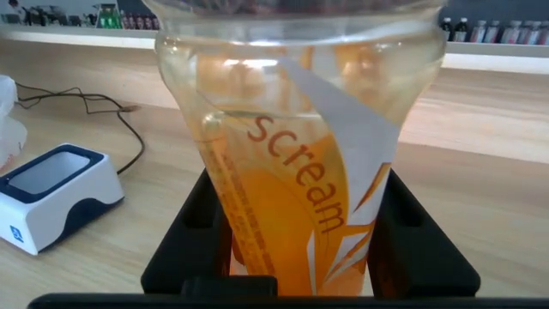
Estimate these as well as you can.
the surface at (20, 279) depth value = 268 millimetres
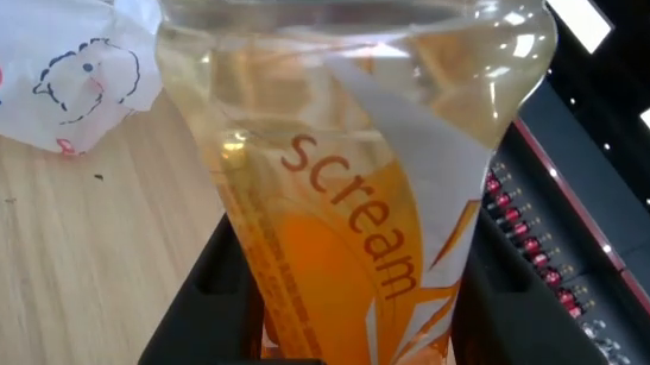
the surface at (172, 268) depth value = 267 millimetres
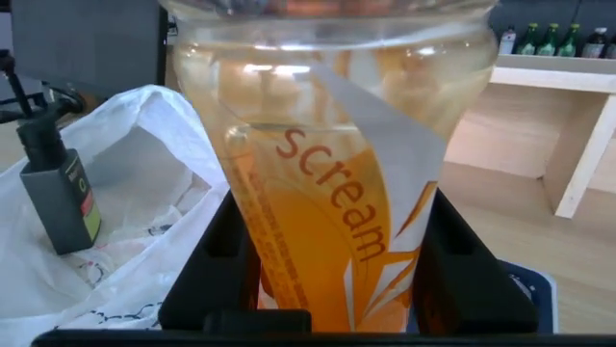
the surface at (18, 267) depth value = 298 millimetres
